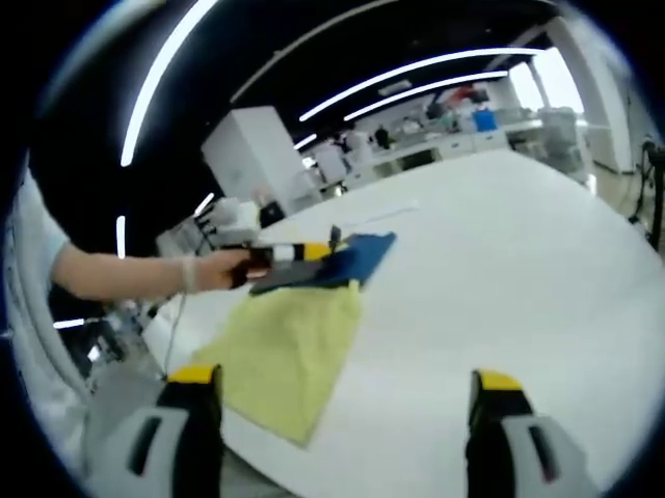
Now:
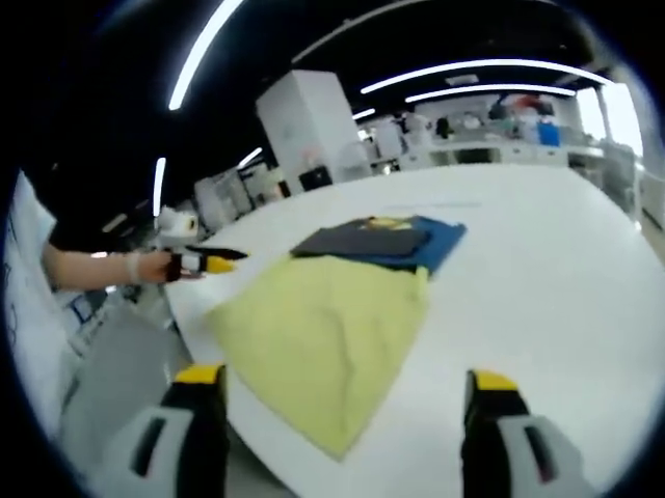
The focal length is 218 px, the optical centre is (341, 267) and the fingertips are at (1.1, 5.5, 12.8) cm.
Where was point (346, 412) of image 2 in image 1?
[305, 409]
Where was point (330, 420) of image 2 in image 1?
[293, 417]
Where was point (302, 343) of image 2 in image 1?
[267, 364]
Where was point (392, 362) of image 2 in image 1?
[334, 365]
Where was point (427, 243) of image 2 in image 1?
[358, 257]
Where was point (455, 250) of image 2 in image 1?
[386, 258]
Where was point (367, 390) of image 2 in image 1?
[317, 389]
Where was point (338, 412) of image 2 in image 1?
[298, 410]
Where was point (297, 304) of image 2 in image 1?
[259, 334]
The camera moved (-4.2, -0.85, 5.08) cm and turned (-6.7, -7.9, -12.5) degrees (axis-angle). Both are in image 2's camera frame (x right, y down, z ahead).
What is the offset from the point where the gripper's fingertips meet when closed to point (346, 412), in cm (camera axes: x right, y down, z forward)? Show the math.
Match in image 1: (305, 409)
Lens distortion: noticeable, but triangulation still works here
Without the rotation = (305, 409) rotated by (6.7, 7.9, 12.5) degrees = (312, 366)
Shift in y = 366 - 412 = -46 px
Pixels from centre = 366 - 267 = 99 px
Depth = (focal length * move down - pixels from centre * move ahead) / shift = (218 * (-0.85) - 99 * 5.08) / (-46) = (-185.3 - 502.92) / (-46) = -688.22 / (-46) = 15.0 cm
Right of the camera ~ 0.4 cm
Down from the camera ~ 11.9 cm
From the fingertips = (right, down, depth) - fingertips = (0.4, 11.9, 15.0) - (1.1, 5.5, 12.8) = (-0.7, 6.4, 2.2) cm
Between the fingers? no
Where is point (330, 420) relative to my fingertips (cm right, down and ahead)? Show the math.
Match in image 1: (293, 417)
Lens distortion: noticeable, but triangulation still works here
Without the rotation = (293, 417) rotated by (6.7, 7.9, 12.5) degrees = (300, 370)
Shift in y = 370 - 420 = -50 px
Pixels from centre = 370 - 267 = 103 px
Depth = (focal length * move down - pixels from centre * move ahead) / shift = (218 * (-0.85) - 103 * 5.08) / (-50) = (-185.3 - 523.24) / (-50) = -708.54 / (-50) = 14.2 cm
Right of the camera ~ -0.9 cm
Down from the camera ~ 12.1 cm
From the fingertips = (right, down, depth) - fingertips = (-0.9, 12.1, 14.2) - (1.1, 5.5, 12.8) = (-2.0, 6.6, 1.4) cm
Between the fingers? no
